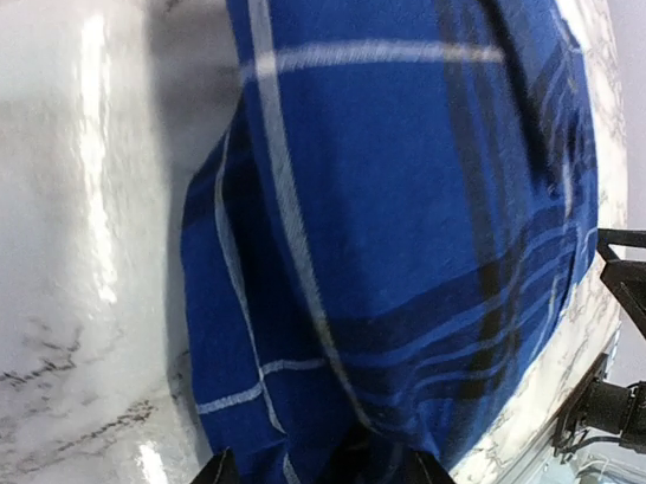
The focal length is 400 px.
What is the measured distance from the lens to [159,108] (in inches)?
3.83

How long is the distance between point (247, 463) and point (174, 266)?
59 mm

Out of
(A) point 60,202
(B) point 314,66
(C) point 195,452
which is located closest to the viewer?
(B) point 314,66

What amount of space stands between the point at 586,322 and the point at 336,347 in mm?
410

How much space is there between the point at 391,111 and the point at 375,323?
0.132ft

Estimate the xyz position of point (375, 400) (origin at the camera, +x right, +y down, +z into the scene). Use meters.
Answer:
(0.012, 0.035, 0.084)

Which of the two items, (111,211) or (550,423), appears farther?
(550,423)

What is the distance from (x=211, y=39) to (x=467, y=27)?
71 mm

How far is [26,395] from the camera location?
0.259ft

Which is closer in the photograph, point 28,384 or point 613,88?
point 28,384

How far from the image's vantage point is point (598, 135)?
1.149 feet

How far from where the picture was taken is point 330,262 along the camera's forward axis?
7.1 cm

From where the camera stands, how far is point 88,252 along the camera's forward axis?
89 mm

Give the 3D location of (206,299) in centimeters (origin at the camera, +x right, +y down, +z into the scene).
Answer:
(-2.9, 1.4, 9.7)

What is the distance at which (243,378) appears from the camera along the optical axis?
9.8 cm

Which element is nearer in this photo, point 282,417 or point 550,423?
point 282,417

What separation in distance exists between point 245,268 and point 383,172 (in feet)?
0.141

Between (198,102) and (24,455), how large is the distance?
0.364 ft

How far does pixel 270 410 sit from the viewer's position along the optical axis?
0.102 metres

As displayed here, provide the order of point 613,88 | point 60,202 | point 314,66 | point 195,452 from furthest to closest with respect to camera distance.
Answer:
point 613,88 → point 195,452 → point 60,202 → point 314,66

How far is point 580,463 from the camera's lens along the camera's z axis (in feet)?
1.745

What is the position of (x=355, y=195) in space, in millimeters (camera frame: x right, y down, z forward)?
(6, -8, 69)

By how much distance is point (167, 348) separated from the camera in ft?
0.341
